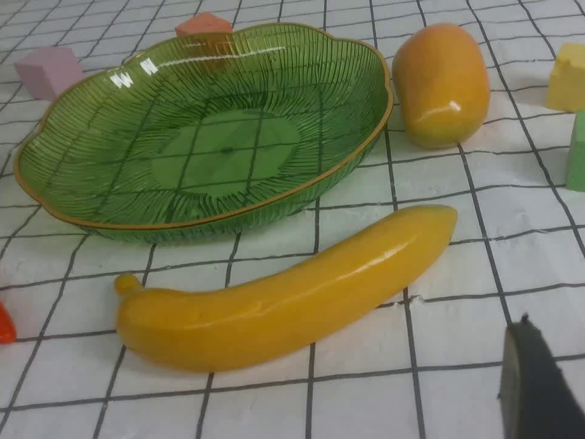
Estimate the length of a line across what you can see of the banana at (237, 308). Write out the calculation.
Actual size ≈ 15.3 cm
Endpoints: (121, 336), (434, 261)
Size in the image = sqrt((434 - 121)^2 + (336 - 261)^2) = 322 px
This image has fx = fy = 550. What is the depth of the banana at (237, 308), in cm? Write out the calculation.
Depth = focal length * actual size / size in the image = 550 * 15.3 / 322 = 26.1 cm
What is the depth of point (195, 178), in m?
0.379
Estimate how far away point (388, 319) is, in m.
0.273
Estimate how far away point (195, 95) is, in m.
0.455
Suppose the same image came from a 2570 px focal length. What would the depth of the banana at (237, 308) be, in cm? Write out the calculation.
Depth = focal length * actual size / size in the image = 2570 * 15.3 / 322 = 122.1 cm
